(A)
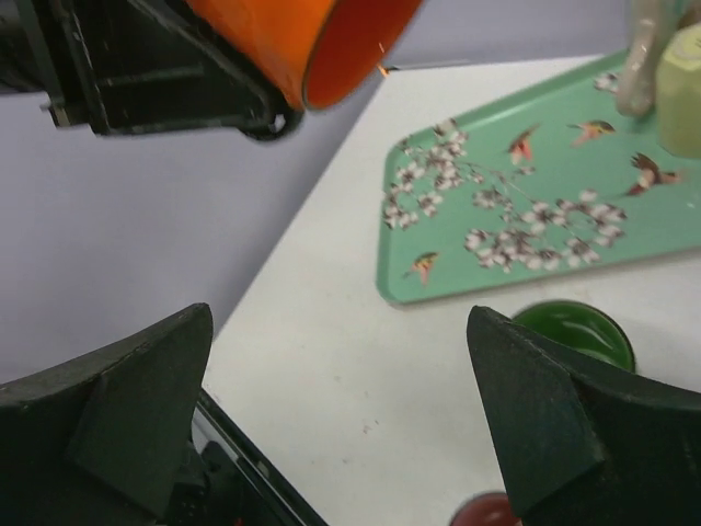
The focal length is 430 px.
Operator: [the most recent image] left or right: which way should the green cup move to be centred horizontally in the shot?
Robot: left
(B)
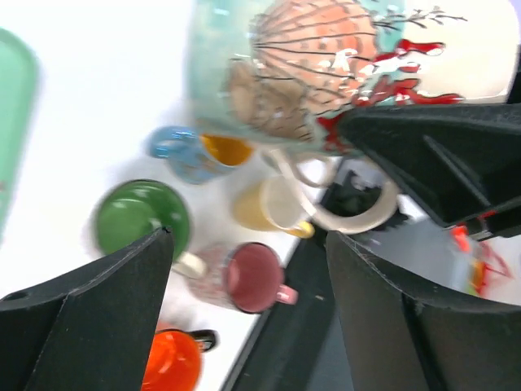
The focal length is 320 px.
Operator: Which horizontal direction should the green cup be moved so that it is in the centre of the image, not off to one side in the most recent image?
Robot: right
